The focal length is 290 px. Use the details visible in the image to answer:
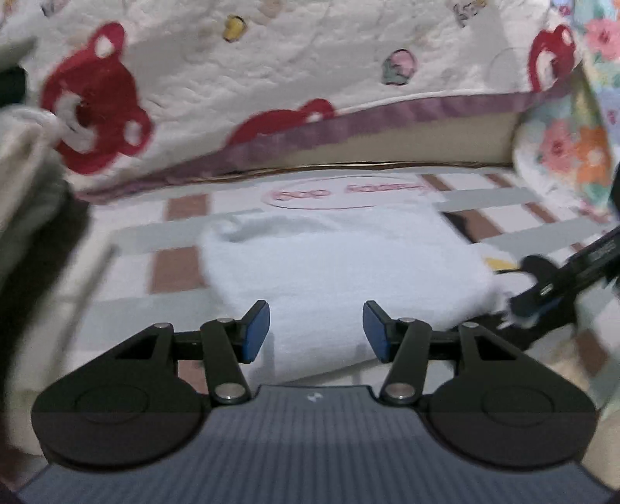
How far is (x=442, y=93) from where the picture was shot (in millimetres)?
461

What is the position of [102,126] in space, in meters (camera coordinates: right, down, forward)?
(-0.340, -0.191, 0.353)

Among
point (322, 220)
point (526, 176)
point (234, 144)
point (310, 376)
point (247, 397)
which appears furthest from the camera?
point (526, 176)

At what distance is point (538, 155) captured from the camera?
57.3cm

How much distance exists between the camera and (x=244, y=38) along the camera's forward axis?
0.345 metres

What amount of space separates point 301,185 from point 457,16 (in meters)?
0.459

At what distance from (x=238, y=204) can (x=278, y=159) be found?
0.126 m

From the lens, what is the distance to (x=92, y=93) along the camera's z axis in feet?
1.021

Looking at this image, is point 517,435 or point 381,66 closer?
point 517,435

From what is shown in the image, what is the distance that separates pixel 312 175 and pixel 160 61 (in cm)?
31.4

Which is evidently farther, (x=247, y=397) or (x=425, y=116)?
(x=425, y=116)

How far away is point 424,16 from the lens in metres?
0.372

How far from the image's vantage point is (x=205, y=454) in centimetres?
4.1

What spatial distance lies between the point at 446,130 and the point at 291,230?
434mm

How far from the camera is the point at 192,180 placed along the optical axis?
452 mm

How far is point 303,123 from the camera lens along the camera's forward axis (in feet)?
1.480

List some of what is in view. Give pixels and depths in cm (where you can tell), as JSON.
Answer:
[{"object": "checked mat", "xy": [174, 268], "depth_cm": 29.3}, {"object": "bear-print quilt", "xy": [271, 70], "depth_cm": 38.4}, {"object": "folded white garment", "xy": [341, 264]}]

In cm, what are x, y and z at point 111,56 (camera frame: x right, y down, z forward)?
(-30.0, -28.1, 28.7)
